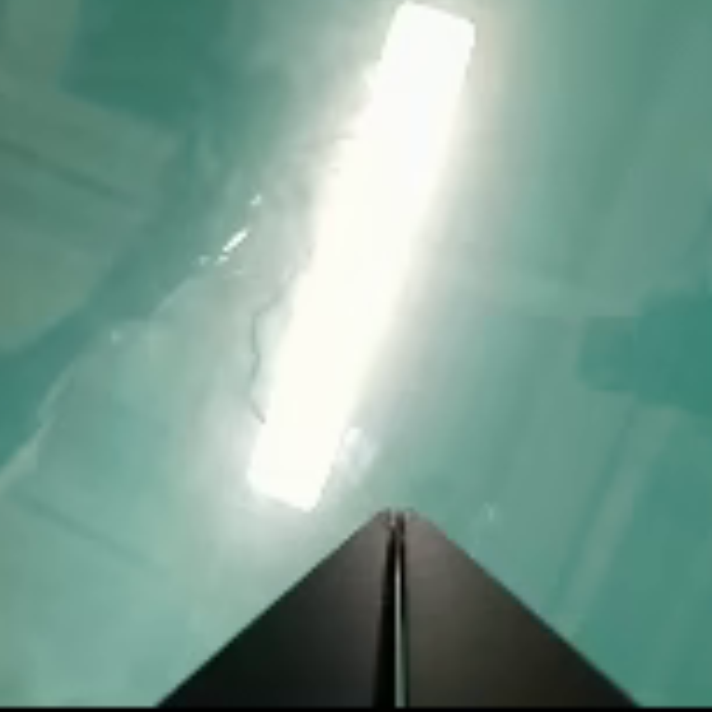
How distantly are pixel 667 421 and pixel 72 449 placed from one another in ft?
0.661

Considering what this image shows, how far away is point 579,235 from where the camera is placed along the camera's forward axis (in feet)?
1.030

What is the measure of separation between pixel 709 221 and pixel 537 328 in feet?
0.188

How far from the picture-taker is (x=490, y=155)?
0.318 meters

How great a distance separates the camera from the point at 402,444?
34.1 cm

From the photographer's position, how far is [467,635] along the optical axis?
0.392 feet

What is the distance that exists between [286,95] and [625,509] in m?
0.164

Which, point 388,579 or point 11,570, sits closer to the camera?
point 388,579

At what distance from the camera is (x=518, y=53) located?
0.311 meters

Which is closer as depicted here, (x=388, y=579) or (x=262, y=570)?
(x=388, y=579)

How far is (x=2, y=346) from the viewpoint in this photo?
376mm

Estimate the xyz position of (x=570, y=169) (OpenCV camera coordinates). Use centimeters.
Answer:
(6.2, -5.4, 31.2)

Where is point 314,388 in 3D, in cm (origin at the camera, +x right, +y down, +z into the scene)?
(-1.4, 1.1, 34.5)

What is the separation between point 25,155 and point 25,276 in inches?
1.62

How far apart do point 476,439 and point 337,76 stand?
12.0 cm

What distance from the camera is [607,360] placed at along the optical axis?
0.318 meters

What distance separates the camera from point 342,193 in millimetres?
333

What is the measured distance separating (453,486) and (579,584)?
4.9cm

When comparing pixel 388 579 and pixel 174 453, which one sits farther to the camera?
pixel 174 453

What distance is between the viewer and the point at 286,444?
35.1 centimetres

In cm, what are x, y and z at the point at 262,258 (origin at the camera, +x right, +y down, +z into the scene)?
(-3.0, -3.1, 34.4)
